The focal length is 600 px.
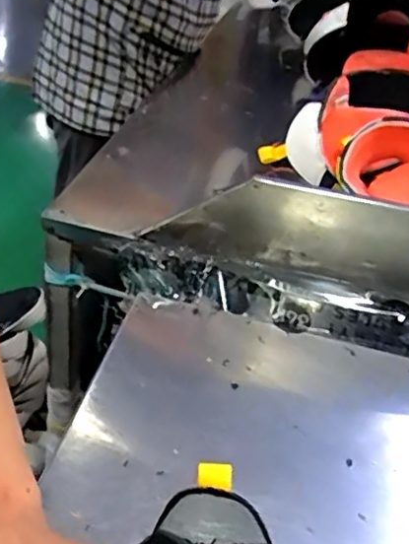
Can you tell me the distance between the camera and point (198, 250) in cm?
58.2

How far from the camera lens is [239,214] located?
1.756ft

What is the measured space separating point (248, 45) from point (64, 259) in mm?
1560

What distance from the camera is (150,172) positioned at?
1154mm

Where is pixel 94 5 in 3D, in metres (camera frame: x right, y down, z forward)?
(-0.182, -0.440, 0.979)

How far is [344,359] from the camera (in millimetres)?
514

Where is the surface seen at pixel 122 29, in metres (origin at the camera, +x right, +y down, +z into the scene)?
(-0.137, -0.406, 0.994)

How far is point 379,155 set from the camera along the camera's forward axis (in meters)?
0.716

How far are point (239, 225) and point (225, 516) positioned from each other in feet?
1.019

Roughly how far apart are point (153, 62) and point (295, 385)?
754mm

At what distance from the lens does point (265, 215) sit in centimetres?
52.9

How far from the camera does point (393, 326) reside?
54.3 centimetres

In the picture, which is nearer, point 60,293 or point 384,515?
point 384,515

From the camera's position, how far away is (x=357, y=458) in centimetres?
42.2

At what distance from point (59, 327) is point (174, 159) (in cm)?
51.3

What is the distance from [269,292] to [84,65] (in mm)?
648

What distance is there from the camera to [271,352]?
1.641 feet

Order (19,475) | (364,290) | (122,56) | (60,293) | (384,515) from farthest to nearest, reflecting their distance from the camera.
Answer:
(122,56) > (60,293) > (364,290) > (384,515) > (19,475)

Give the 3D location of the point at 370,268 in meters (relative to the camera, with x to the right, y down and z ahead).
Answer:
(0.150, -0.003, 0.557)

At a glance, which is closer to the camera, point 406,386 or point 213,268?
point 406,386

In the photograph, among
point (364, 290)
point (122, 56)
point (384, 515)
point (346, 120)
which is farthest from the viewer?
point (122, 56)

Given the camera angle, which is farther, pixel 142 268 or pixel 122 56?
pixel 122 56

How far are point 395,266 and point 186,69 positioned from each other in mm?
702
